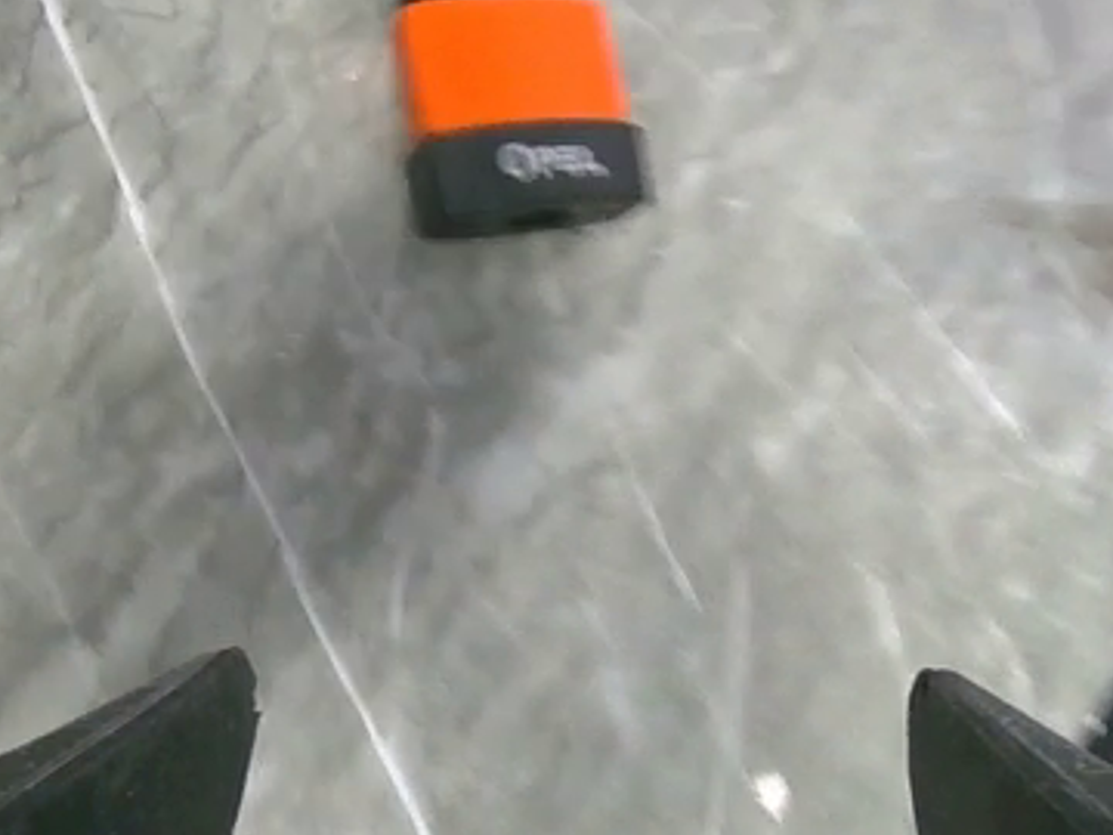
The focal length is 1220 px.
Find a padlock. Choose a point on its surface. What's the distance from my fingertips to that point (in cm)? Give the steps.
Where the fingertips would meet: at (578, 690), depth ~ 14.9 cm
Padlock: at (517, 106), depth ~ 22.6 cm
Ahead = object depth - fingertip depth = 22.6 - 14.9 = 7.7 cm
Right of the fingertips ~ -1.5 cm
Down from the fingertips ~ -10.0 cm
Total distance = sqrt(ahead**2 + right**2 + down**2) = sqrt(7.7**2 + (-1.5)**2 + (-10.0)**2) = 12.7 cm
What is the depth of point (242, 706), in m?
0.148
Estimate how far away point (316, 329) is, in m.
0.233
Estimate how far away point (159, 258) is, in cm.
21.9
